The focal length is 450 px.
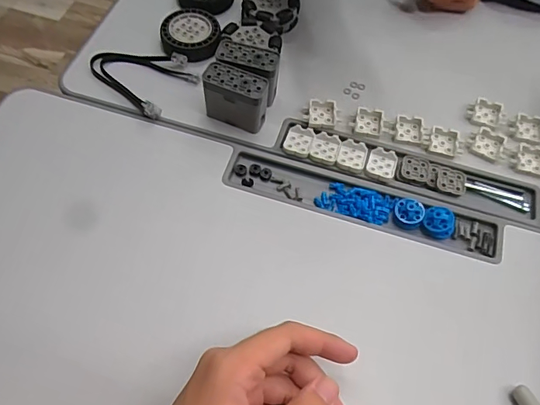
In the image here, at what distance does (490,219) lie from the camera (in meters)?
0.389

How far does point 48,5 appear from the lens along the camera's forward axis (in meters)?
1.330

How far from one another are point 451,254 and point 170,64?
0.318 m

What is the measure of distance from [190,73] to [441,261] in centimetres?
29.2

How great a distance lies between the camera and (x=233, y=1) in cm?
50.1

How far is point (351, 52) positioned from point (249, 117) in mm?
160

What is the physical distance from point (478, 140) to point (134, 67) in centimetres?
33.7

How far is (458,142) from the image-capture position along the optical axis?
1.385 ft

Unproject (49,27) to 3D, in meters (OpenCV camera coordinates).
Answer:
(-0.652, -0.517, 1.336)

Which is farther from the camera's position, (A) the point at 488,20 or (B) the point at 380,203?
(A) the point at 488,20

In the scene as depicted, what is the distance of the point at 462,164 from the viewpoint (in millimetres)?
416

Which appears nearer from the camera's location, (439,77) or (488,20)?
(439,77)

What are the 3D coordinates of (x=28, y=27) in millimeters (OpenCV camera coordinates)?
(-693, -502, 1297)

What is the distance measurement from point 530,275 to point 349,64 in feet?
0.865

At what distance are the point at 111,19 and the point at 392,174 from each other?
33.3 cm

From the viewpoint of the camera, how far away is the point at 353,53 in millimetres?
483

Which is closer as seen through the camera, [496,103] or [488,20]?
[496,103]

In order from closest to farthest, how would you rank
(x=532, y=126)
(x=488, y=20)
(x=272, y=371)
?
1. (x=272, y=371)
2. (x=532, y=126)
3. (x=488, y=20)

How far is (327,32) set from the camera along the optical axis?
0.494 meters

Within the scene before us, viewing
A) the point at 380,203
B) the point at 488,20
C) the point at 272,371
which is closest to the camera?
the point at 272,371

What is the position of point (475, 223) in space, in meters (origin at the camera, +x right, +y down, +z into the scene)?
(0.176, 0.018, 0.388)

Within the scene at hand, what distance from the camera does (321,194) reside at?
1.298ft

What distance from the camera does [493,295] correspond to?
35.8 centimetres
